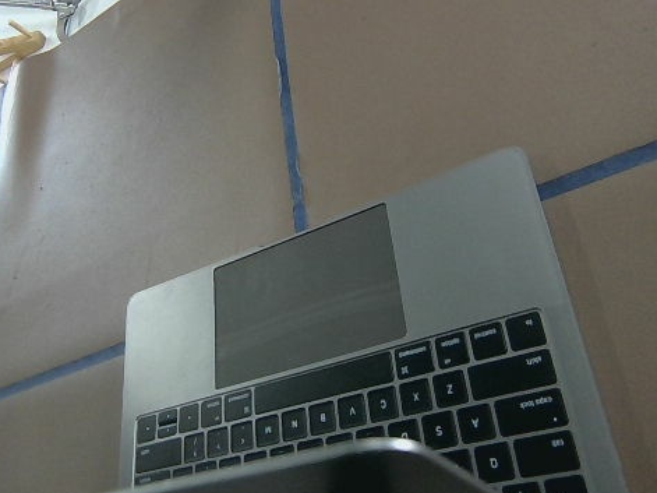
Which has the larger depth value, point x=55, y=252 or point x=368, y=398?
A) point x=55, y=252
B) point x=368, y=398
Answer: A
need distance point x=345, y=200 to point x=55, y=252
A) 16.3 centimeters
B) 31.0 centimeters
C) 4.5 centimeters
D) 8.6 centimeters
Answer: B
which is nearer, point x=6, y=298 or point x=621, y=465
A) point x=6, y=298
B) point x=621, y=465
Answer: B
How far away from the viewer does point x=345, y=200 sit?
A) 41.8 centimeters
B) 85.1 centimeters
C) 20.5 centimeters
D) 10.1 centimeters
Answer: A
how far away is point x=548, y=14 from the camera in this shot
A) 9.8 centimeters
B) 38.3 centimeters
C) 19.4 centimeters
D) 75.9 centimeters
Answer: B
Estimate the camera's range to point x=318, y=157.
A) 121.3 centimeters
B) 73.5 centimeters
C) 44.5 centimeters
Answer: C
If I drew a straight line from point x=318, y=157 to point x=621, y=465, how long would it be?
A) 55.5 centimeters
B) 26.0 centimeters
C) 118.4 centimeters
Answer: B
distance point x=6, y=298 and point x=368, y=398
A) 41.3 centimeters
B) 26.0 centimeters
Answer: A
